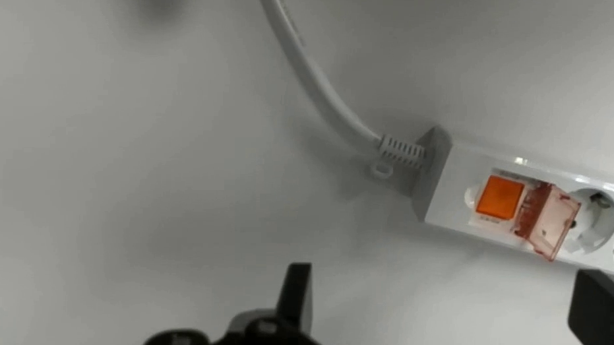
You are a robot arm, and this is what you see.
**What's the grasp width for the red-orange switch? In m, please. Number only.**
0.021

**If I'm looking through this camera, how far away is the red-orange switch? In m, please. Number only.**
0.257

